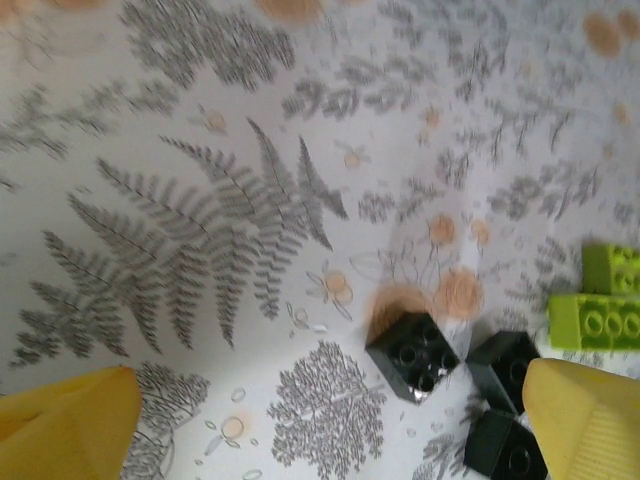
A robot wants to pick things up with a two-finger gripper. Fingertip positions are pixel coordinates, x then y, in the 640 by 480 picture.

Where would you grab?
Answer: [[369, 391], [441, 320]]

